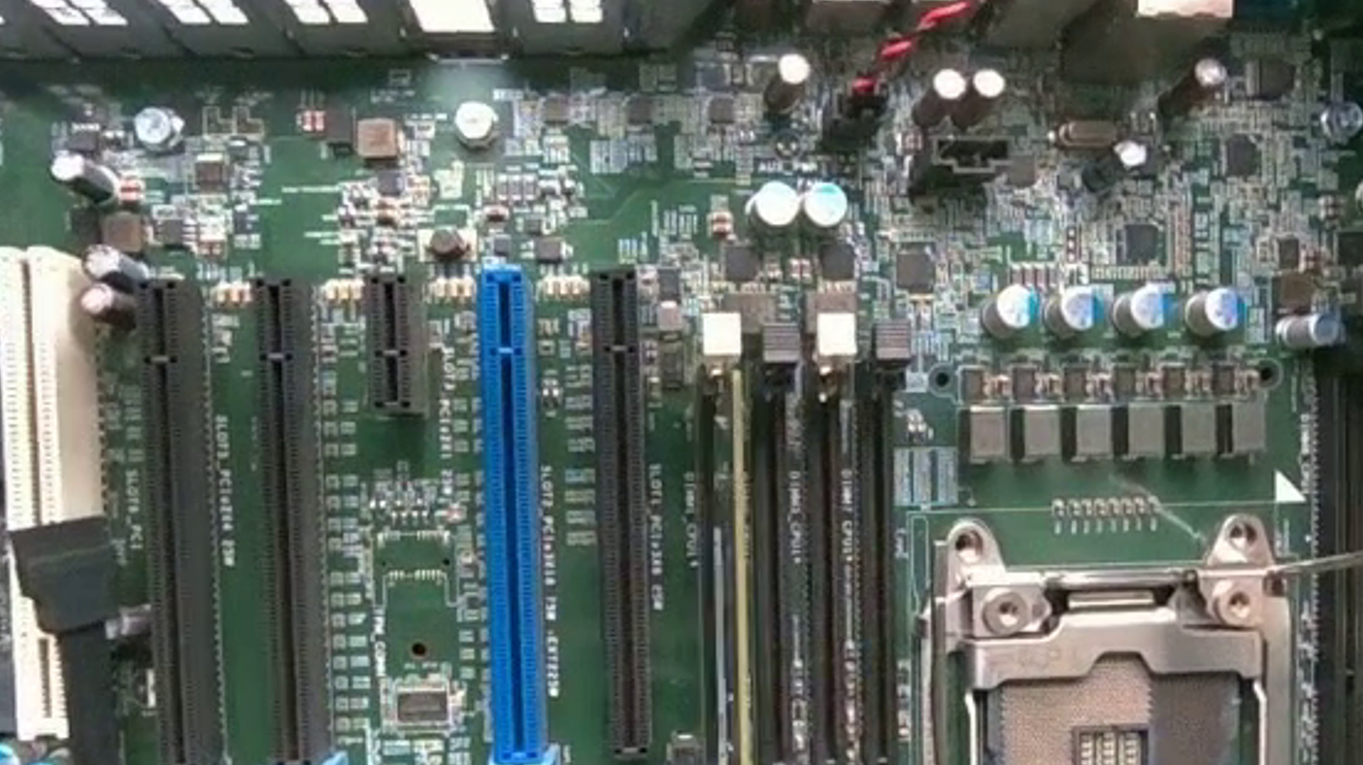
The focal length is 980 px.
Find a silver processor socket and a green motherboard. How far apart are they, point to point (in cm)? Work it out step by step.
Silver processor socket: at (1109, 744), depth ≈ 19.1 cm
Green motherboard: at (423, 603), depth ≈ 18.5 cm
Difference in the image plane ≈ 13.6 cm
Depth difference = 19.1 - 18.5 = 0.6 cm
Distance = √(difference in the image plane² + depth difference²) = √(13.6² + 0.6²) = 13.6 cm
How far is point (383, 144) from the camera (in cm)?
18.1
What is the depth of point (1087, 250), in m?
0.190
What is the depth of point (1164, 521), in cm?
19.2
